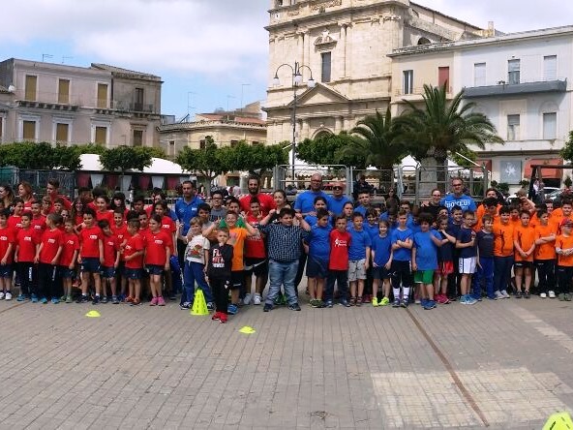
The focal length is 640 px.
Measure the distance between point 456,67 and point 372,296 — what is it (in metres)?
41.3

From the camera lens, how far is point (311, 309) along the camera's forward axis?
9750mm

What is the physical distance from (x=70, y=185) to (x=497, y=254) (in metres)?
24.2

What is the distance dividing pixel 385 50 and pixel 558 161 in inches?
718

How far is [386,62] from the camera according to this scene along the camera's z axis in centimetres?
5366

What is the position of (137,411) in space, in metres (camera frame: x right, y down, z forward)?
(-1.26, 1.67, 5.45)

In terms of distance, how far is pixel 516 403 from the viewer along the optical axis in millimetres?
5658

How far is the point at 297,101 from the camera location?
190 feet

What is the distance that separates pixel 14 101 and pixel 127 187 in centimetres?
1671

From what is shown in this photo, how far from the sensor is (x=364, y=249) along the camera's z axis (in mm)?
10087

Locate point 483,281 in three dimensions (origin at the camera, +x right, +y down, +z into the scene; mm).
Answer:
(3230, 1087, 10510)

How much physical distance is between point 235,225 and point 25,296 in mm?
3682

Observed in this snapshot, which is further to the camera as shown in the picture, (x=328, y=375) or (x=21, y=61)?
(x=21, y=61)

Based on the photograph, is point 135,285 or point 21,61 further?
point 21,61

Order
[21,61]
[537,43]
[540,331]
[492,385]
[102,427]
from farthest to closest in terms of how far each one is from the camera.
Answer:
[21,61] > [537,43] > [540,331] > [492,385] > [102,427]

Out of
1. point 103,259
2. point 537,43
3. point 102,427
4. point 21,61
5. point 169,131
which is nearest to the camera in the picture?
point 102,427

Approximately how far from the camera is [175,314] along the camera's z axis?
9.30 meters

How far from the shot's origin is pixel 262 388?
19.9 feet

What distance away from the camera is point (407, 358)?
7.06m

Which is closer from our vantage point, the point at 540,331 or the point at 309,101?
the point at 540,331

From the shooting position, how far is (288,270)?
31.9ft

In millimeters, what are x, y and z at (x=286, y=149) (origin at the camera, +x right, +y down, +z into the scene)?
(39, -5276, 51750)

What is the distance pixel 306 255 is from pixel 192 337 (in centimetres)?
281
